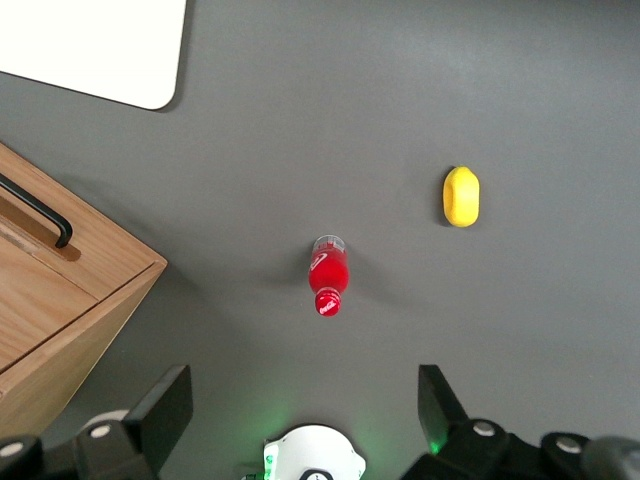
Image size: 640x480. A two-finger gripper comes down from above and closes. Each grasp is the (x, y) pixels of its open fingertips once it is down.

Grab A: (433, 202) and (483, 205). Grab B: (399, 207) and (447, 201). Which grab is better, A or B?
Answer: A

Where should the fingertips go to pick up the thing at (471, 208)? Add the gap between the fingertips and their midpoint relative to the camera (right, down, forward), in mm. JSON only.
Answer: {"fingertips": [[434, 198], [482, 195]], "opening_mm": 70, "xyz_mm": [192, -62, 552]}

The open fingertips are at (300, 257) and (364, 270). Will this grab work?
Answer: No

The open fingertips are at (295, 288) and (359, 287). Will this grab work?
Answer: Yes

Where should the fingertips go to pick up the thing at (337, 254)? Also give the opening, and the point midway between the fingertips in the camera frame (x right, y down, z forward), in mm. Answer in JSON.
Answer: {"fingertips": [[306, 288], [349, 287]], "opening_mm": 49, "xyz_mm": [3, 55, 447]}

